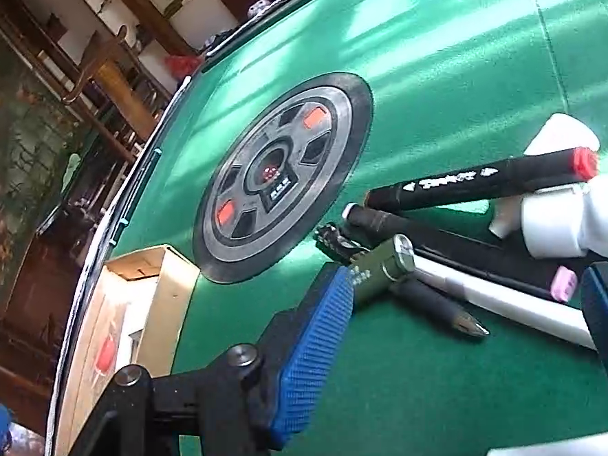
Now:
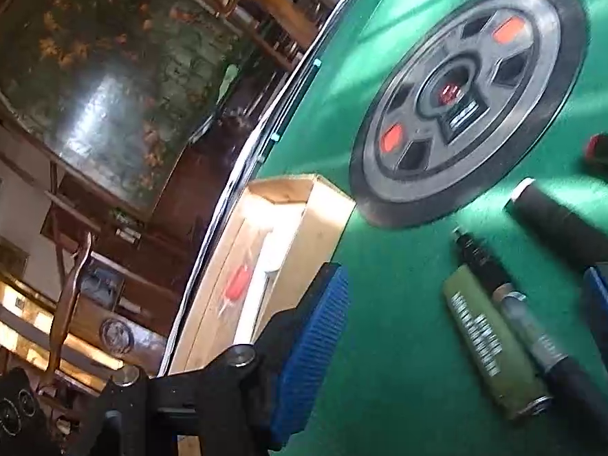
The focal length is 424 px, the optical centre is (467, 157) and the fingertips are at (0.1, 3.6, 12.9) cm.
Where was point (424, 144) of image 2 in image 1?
[251, 214]
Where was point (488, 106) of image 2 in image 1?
[298, 179]
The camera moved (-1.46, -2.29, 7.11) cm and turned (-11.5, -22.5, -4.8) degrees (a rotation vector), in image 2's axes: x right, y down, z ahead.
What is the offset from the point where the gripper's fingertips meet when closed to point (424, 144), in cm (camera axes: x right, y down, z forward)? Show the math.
In image 1: (251, 214)
Lens distortion: too large to triangulate
Depth ≈ 30.0 cm
Right of the camera = (x - centre x) * depth / focal length = (424 - 467) * 30.0 / 424 = -3.0 cm
Down from the camera = (y - centre y) * depth / focal length = (144 - 157) * 30.0 / 424 = -0.9 cm
From the fingertips = (right, down, depth) - fingertips = (-3.0, -0.9, 30.0) - (0.1, 3.6, 12.9) = (-3.1, -4.5, 17.1) cm
Between the fingers? no
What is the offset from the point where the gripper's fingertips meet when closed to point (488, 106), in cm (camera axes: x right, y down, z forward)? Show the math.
In image 1: (298, 179)
Lens distortion: too large to triangulate
Depth ≈ 27.2 cm
Right of the camera = (x - centre x) * depth / focal length = (488 - 467) * 27.2 / 424 = 1.3 cm
Down from the camera = (y - centre y) * depth / focal length = (106 - 157) * 27.2 / 424 = -3.3 cm
From the fingertips = (right, down, depth) - fingertips = (1.3, -3.3, 27.2) - (0.1, 3.6, 12.9) = (1.2, -6.9, 14.3) cm
Between the fingers? no
